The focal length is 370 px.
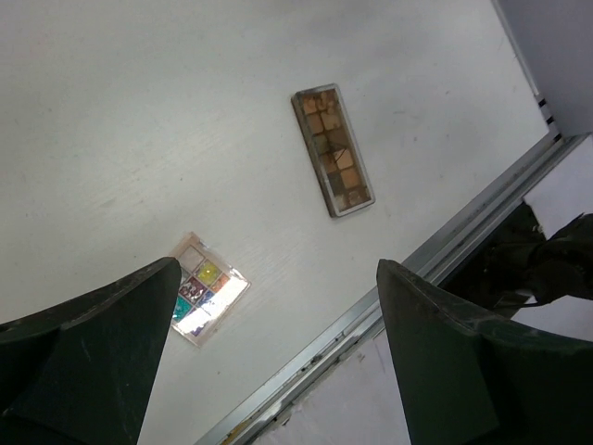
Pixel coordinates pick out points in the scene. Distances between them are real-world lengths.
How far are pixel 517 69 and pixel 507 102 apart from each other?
2.21 inches

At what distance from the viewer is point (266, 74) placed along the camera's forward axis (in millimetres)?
352

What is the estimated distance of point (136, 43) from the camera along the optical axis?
307mm

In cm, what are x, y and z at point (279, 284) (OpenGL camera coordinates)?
(-1.0, -5.5, -34.7)

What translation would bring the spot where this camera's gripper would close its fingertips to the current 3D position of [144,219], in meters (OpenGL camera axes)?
(-0.116, 0.022, -0.153)

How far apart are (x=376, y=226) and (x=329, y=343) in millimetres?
132

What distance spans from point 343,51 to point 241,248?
0.238 meters

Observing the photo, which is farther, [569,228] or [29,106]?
[569,228]

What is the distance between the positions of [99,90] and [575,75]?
0.617 metres

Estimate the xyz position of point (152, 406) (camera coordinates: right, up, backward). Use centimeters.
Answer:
(-11.3, -14.9, -29.8)

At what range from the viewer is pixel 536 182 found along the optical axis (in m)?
0.502

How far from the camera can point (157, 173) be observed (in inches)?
12.14

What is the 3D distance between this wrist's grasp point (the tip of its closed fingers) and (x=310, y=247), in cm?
21.4

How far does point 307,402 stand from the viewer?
0.349 metres

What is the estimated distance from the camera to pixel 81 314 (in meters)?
0.087

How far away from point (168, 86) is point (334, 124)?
16.3cm

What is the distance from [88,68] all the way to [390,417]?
1.440ft

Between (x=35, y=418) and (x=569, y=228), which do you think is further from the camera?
(x=569, y=228)

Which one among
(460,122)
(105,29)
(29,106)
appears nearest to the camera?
(29,106)

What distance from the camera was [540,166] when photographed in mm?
515

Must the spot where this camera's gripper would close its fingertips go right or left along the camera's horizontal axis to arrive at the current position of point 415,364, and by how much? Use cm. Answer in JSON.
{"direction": "right", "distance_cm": 4.2}

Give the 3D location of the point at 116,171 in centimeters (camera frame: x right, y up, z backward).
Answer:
(-14.2, 4.5, -29.6)

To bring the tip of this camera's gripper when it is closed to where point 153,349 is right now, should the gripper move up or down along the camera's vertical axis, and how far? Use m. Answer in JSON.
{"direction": "down", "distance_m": 0.026}

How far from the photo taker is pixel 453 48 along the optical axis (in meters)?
0.454

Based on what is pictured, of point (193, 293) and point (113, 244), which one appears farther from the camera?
point (193, 293)

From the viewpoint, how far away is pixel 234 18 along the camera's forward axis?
34.2 cm

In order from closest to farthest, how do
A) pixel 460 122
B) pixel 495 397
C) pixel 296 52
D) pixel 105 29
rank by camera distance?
pixel 495 397 < pixel 105 29 < pixel 296 52 < pixel 460 122
